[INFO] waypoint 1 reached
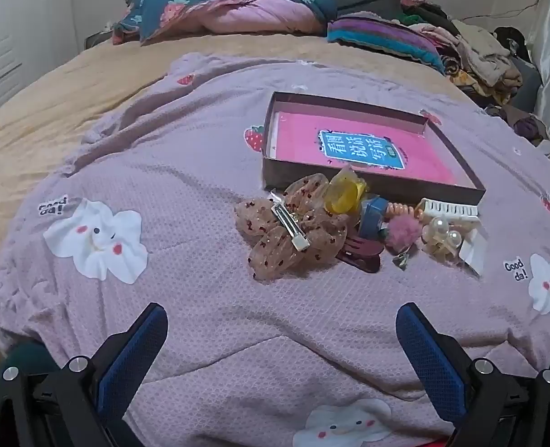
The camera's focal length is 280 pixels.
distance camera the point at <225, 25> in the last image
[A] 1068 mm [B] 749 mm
[A]

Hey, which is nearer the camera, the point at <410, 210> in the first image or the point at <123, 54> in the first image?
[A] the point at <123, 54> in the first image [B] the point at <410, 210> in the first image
[B]

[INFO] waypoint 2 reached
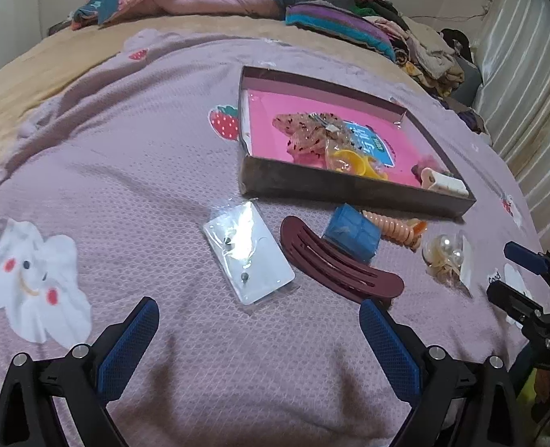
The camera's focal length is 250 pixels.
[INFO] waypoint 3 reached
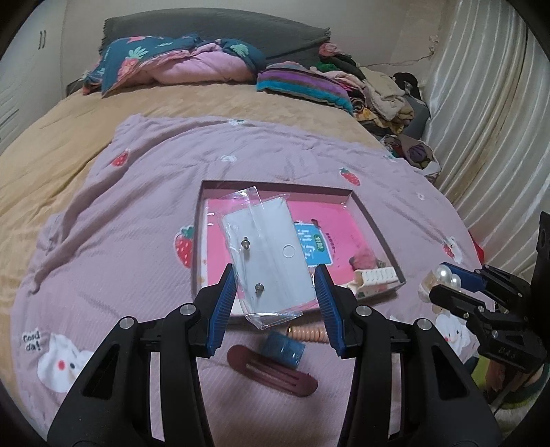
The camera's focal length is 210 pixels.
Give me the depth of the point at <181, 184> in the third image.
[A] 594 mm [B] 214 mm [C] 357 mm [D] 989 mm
[C]

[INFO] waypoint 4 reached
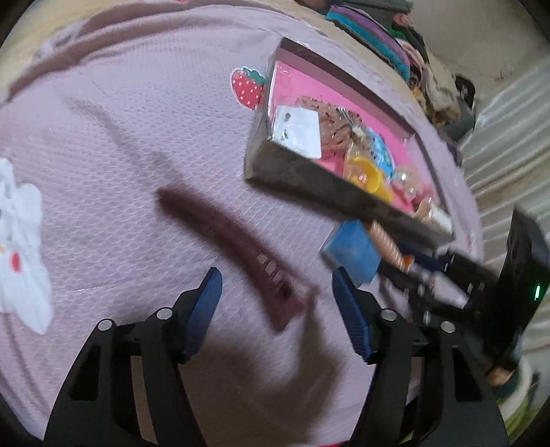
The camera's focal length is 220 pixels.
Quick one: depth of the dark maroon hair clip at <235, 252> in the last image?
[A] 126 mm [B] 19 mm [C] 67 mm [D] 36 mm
[A]

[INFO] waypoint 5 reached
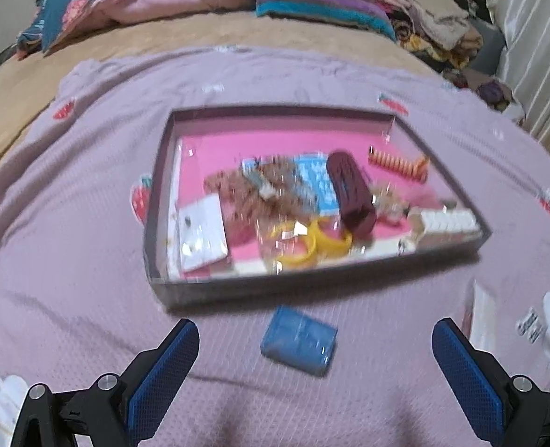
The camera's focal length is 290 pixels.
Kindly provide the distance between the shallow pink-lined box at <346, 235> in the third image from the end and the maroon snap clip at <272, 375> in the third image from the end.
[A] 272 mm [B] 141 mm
[A]

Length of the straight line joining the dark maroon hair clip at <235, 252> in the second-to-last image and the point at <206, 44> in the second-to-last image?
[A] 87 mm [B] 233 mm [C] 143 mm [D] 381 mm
[B]

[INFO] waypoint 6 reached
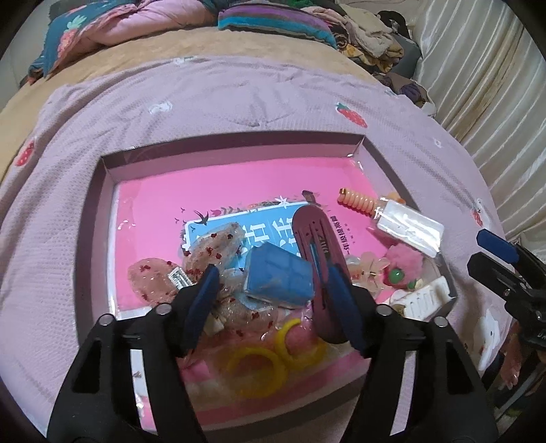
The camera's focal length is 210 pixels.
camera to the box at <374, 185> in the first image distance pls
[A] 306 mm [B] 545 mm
[A]

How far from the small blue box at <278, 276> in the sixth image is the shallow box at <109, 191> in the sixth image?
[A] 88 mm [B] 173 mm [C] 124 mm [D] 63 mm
[B]

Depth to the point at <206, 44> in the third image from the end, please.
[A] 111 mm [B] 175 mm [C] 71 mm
[B]

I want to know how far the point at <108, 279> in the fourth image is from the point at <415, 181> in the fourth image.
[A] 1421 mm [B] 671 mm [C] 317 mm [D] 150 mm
[C]

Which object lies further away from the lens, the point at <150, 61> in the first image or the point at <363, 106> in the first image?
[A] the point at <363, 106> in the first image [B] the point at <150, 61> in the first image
[B]

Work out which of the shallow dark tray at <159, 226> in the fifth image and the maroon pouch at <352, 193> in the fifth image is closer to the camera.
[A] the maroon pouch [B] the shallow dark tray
[B]

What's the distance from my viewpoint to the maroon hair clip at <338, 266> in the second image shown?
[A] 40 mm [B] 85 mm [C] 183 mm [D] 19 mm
[C]

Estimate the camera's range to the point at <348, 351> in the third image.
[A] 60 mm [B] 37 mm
[A]

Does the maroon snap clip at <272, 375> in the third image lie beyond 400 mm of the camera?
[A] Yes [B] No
[B]

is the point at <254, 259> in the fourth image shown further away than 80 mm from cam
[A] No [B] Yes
[B]

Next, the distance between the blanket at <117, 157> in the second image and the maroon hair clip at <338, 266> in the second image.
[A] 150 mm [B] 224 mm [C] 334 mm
[B]

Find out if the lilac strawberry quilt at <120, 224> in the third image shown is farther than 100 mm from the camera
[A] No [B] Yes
[B]

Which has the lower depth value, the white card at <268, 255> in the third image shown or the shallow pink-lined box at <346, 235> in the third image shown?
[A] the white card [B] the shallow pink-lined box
[A]

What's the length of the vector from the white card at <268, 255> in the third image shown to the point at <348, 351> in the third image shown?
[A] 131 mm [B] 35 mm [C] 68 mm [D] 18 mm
[C]

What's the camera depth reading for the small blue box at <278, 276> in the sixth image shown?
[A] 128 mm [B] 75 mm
[A]

